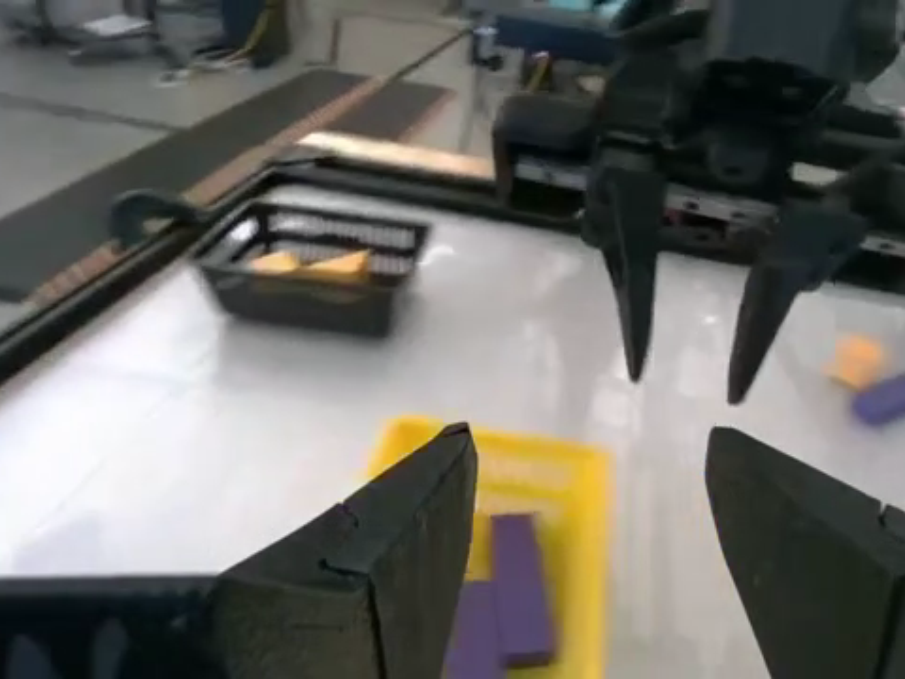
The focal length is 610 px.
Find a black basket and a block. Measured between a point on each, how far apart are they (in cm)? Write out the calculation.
Black basket: at (300, 300), depth ≈ 47.0 cm
Block: at (523, 593), depth ≈ 29.7 cm
Gap across the image ≈ 23.5 cm
Depth gap = 47.0 - 29.7 = 17.3 cm
Distance = sqrt(gap across the image^2 + depth gap^2) = sqrt(23.5^2 + 17.3^2) = 29.2 cm
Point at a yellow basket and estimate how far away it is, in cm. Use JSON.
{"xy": [543, 474], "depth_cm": 33.9}
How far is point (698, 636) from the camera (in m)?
0.32
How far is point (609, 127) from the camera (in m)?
0.24
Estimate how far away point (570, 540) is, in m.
0.33
